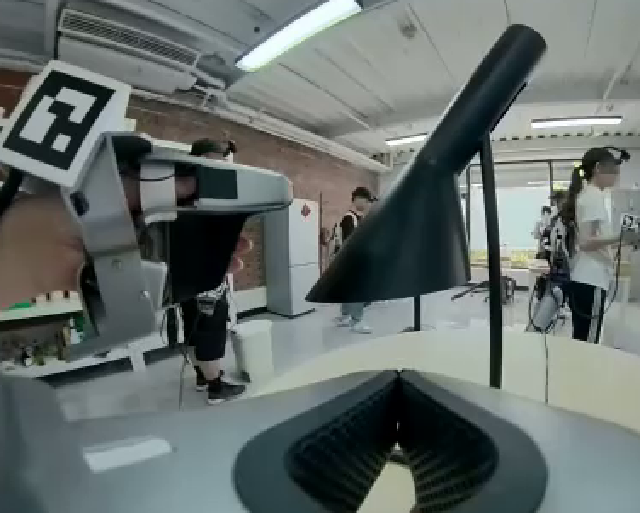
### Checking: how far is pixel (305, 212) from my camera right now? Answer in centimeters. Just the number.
323

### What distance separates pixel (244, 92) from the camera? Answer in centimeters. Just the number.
291

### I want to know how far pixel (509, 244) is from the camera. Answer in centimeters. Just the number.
374

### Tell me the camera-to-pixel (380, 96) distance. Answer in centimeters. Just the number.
282

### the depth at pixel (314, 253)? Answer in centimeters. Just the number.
333

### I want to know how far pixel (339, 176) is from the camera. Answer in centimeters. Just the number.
442

